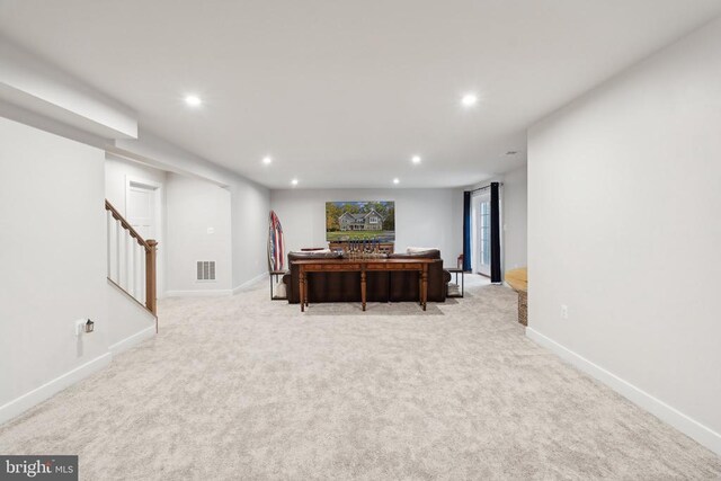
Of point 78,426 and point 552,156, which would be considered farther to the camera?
point 552,156

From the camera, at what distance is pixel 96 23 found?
1635mm

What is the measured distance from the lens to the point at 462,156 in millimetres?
4812

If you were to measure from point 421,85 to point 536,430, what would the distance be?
2.43 metres

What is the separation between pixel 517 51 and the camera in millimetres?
1922

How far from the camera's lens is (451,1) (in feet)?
4.91

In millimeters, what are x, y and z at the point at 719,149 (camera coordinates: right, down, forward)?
(1860, -473, 1605)

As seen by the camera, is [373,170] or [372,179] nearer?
[373,170]

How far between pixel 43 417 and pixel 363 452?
205 cm

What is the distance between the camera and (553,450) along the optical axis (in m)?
1.64

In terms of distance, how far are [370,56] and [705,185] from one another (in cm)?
202

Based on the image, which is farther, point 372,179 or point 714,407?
point 372,179

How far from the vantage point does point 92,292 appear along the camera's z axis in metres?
2.63

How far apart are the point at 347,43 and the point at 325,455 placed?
2302 mm

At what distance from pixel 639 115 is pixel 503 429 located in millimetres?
2190

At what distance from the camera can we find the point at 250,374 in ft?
8.33

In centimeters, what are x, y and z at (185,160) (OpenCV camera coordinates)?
(-235, -107, 415)

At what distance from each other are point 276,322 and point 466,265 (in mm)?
5630

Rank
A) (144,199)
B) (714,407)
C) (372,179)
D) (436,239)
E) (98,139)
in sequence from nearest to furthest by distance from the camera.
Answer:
(714,407) < (98,139) < (144,199) < (372,179) < (436,239)

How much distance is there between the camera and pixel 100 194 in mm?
2711

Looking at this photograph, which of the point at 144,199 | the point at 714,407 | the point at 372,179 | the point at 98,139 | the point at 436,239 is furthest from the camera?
the point at 436,239

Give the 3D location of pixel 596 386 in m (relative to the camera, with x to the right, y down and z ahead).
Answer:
(1.75, 1.09, 2.29)

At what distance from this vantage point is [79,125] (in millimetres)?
2473
